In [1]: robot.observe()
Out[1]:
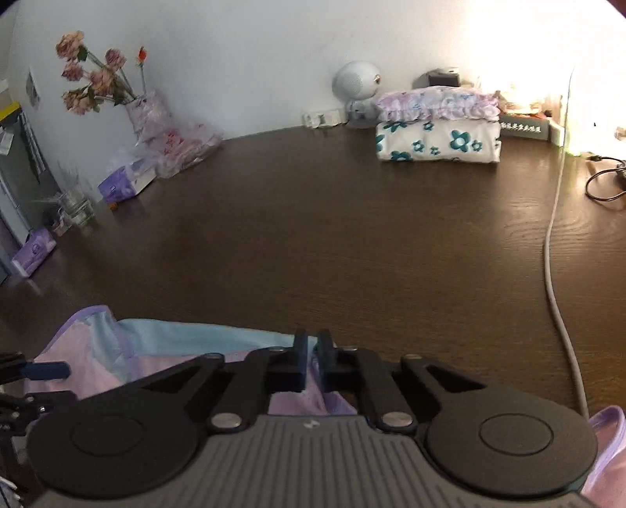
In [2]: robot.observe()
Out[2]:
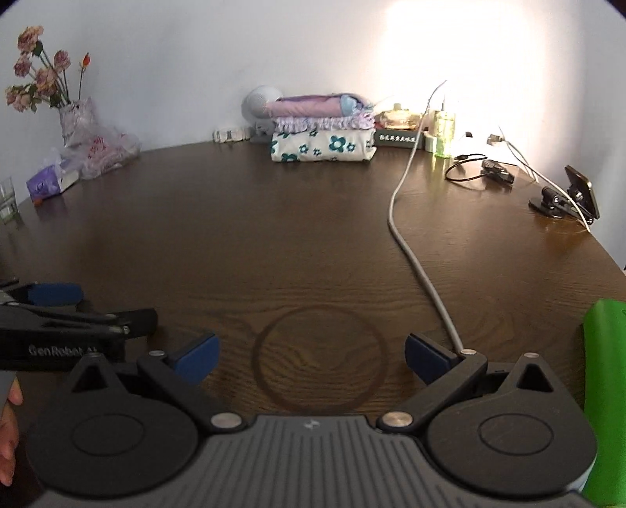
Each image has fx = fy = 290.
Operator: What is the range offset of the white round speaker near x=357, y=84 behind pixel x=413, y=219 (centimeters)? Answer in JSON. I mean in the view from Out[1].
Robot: {"answer_cm": 19.7}
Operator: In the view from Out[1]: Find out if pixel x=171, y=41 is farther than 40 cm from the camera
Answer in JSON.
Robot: {"answer": true}
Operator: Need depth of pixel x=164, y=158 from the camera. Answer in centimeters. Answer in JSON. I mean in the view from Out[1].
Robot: {"answer_cm": 62.7}
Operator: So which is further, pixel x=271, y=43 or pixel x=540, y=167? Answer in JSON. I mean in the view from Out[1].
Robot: {"answer": "pixel x=271, y=43"}
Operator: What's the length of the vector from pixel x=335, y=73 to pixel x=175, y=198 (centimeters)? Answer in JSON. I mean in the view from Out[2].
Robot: {"answer_cm": 44.7}
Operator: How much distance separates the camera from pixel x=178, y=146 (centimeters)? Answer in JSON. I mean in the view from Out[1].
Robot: {"answer_cm": 64.7}
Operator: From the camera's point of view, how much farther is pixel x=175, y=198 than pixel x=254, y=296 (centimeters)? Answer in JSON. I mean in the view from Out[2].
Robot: {"answer_cm": 16.9}
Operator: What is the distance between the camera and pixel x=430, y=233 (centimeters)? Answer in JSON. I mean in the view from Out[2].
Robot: {"answer_cm": 26.4}
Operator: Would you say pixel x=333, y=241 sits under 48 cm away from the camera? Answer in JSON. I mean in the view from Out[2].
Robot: {"answer": true}
